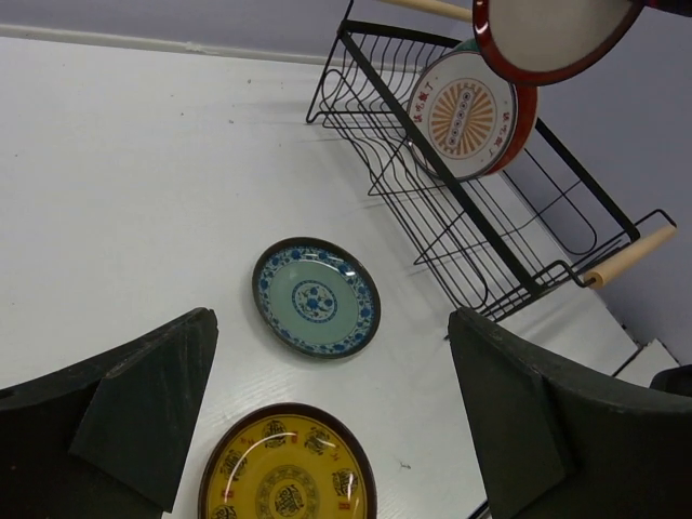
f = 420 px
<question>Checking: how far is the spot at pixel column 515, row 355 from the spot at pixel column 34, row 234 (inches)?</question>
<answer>16.8</answer>
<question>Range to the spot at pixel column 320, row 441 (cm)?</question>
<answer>38.5</answer>
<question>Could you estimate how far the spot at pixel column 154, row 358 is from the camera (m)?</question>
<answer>0.100</answer>
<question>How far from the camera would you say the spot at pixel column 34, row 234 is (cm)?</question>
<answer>37.4</answer>
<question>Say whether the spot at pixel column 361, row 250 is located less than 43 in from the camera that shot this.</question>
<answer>Yes</answer>
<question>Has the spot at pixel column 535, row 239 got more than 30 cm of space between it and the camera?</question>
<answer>Yes</answer>
